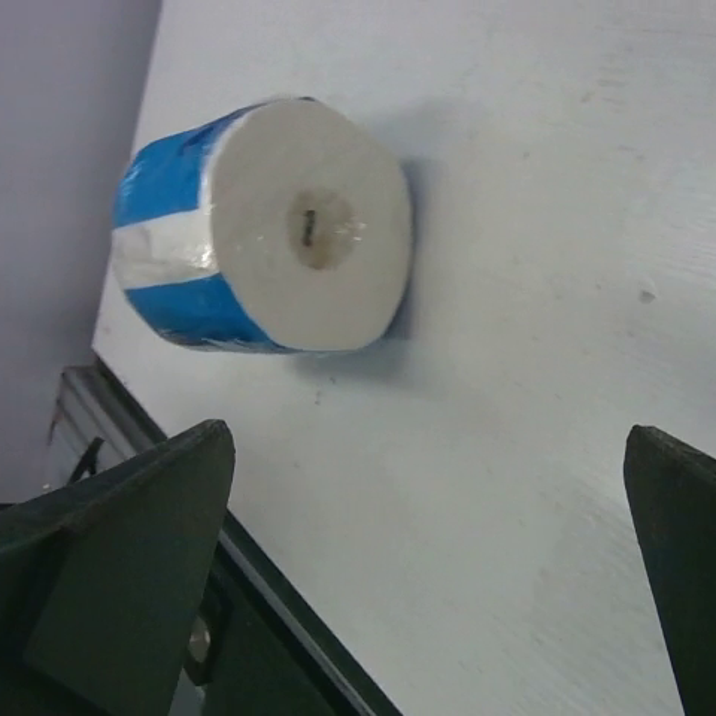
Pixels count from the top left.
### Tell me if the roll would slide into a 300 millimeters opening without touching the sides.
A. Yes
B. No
A.

